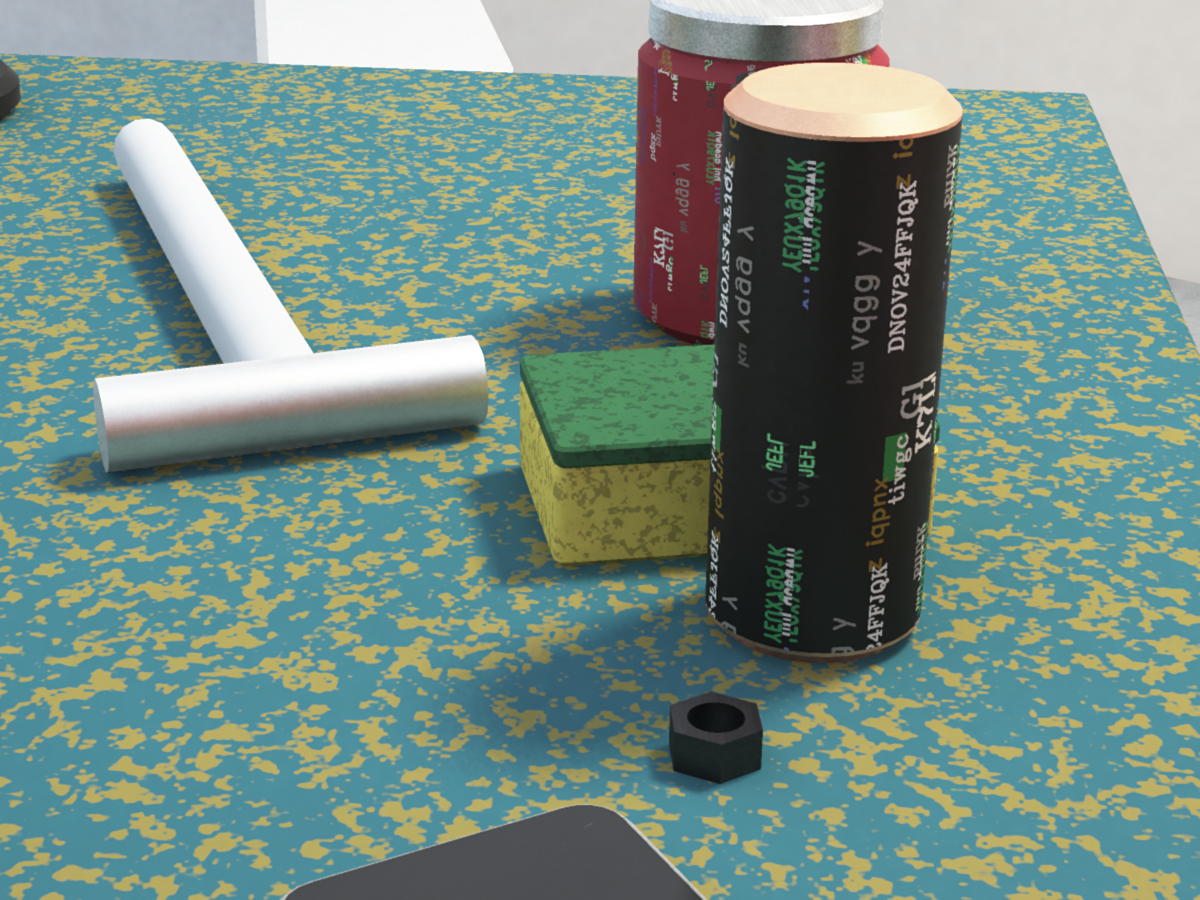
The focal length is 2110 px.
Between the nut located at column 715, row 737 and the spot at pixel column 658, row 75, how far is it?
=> I get 27.7 cm.
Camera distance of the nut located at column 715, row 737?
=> That's 45.3 cm.
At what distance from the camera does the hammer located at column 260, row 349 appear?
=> I'd estimate 62.0 cm.
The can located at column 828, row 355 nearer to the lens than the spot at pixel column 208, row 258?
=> Yes.
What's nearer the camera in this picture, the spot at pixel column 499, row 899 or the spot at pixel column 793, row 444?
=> The spot at pixel column 499, row 899 is in front.
